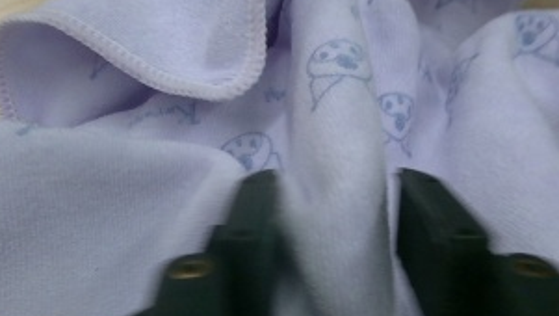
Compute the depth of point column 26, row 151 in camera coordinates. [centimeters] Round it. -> 10 cm
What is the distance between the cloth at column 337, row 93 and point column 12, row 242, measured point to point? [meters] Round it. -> 0.09 m
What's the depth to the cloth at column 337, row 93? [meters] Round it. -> 0.10 m
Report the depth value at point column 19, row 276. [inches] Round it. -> 4 in
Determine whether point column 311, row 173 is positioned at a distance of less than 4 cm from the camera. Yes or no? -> no
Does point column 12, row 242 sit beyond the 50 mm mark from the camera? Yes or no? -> yes
